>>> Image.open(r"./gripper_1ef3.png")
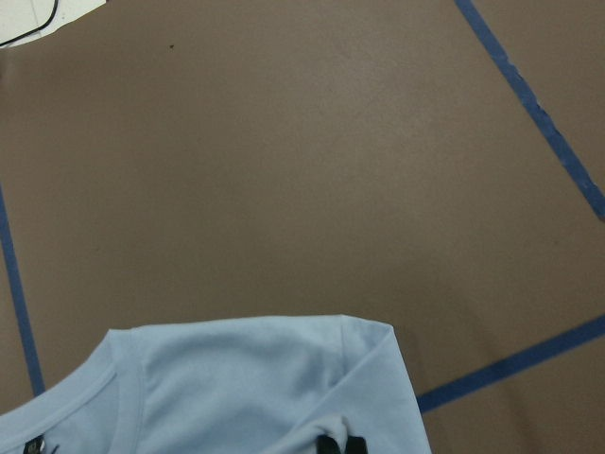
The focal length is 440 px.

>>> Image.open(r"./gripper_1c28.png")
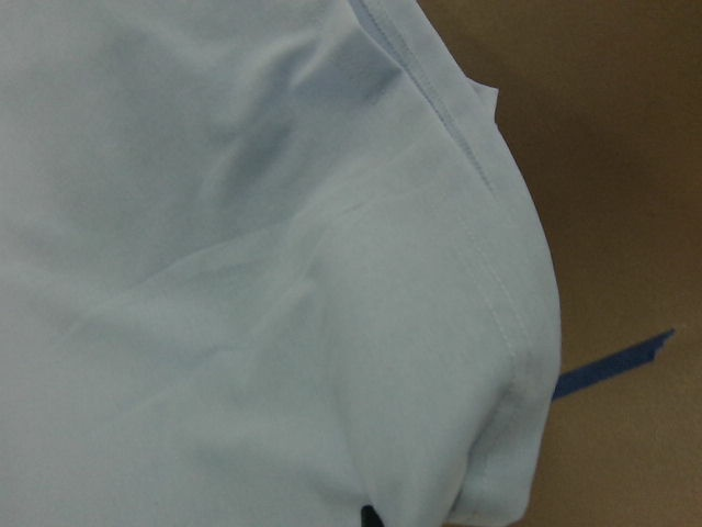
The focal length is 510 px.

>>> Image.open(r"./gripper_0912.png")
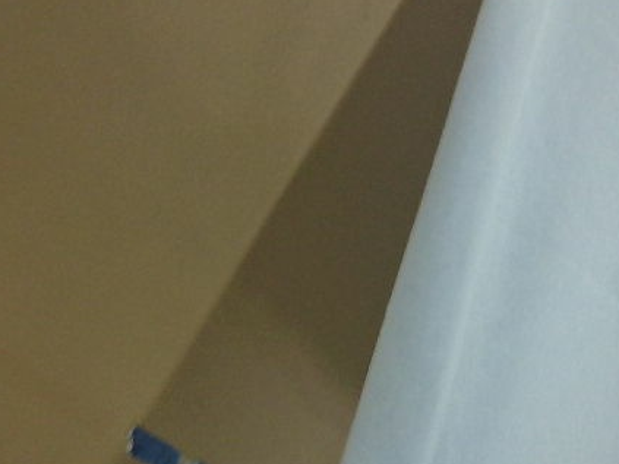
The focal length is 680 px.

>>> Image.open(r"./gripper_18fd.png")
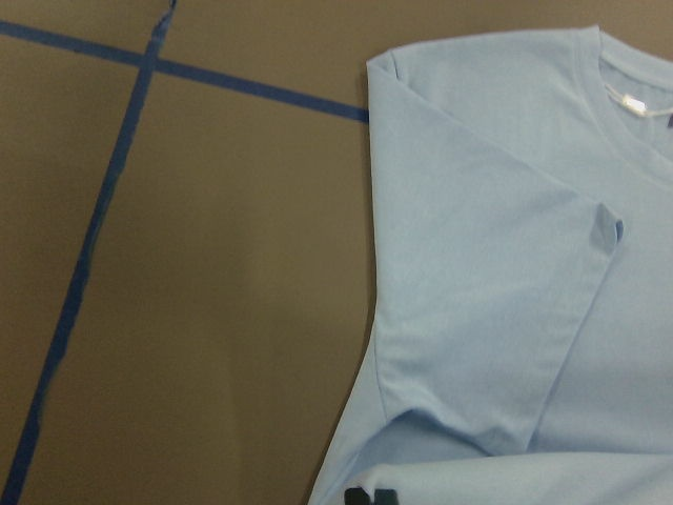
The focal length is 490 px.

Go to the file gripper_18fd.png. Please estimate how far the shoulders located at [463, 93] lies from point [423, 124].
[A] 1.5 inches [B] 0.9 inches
[A]
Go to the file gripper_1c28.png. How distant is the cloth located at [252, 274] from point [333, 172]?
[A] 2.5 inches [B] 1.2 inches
[A]
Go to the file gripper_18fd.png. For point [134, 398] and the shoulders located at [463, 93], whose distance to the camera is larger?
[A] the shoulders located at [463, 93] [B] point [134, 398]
[A]
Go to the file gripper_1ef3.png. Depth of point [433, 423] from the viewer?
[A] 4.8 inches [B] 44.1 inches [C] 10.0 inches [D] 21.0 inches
[C]
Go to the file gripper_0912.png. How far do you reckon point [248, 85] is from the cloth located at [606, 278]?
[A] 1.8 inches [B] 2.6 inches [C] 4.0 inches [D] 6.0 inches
[D]
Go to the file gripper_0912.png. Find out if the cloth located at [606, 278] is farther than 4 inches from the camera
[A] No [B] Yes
[B]
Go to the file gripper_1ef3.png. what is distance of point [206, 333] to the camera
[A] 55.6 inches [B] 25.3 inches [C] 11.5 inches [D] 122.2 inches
[C]
